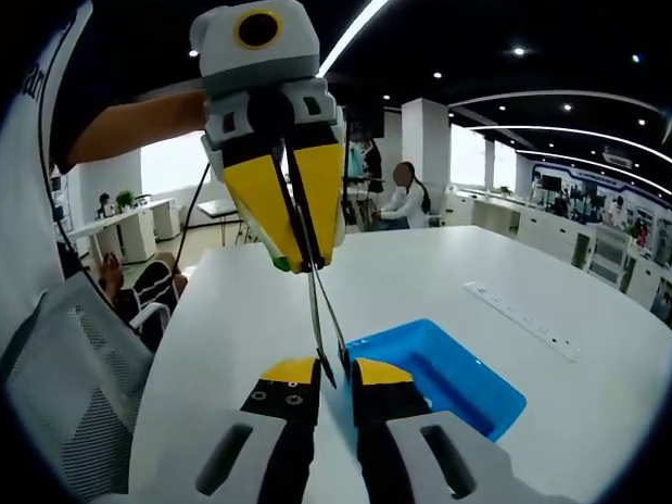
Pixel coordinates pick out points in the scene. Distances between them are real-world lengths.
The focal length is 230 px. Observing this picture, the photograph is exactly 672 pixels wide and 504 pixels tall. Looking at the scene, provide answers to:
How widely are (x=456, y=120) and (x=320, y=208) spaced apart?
19.433ft

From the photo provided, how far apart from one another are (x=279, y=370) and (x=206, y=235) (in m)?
4.120

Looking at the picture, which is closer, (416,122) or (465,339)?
(465,339)

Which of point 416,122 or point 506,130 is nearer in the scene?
point 416,122

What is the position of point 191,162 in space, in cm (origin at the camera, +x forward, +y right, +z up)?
(359.9, -281.7, 176.1)

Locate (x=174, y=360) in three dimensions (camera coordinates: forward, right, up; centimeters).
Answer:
(23.1, -22.2, -14.6)

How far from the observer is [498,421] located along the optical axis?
0.135m

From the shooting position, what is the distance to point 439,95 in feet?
10.705

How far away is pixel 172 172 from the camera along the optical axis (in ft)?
11.530

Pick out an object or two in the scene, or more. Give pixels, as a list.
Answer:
- tweezers (316,305)

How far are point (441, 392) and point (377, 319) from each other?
0.530 feet

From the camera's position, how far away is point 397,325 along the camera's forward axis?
33.1 centimetres

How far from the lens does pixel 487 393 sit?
16.0 cm

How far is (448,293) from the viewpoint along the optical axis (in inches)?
16.18

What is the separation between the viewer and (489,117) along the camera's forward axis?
365.7 cm

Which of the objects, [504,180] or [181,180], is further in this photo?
[504,180]

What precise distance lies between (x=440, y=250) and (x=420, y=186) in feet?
5.698

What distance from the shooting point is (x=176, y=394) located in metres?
0.180
